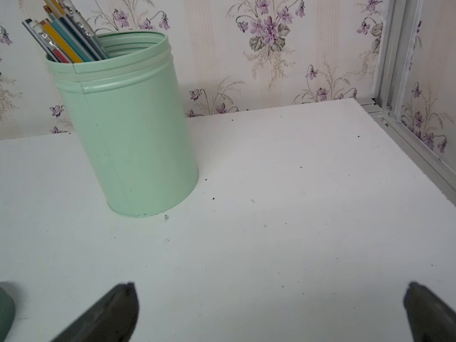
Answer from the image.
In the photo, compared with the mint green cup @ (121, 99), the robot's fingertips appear lower.
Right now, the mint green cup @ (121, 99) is 0.205 m from the gripper tips.
